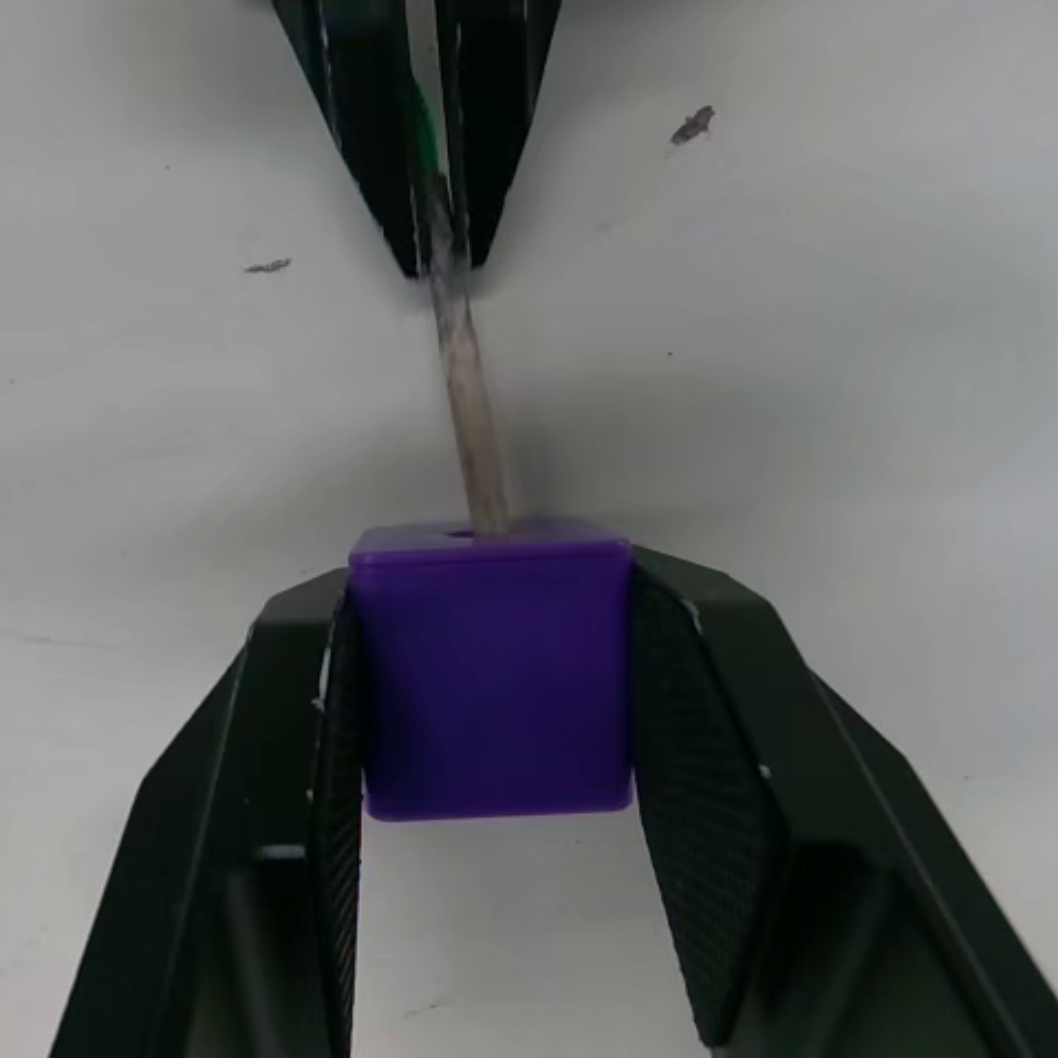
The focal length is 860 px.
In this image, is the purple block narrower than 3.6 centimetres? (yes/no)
yes
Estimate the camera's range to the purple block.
about 8.6 centimetres
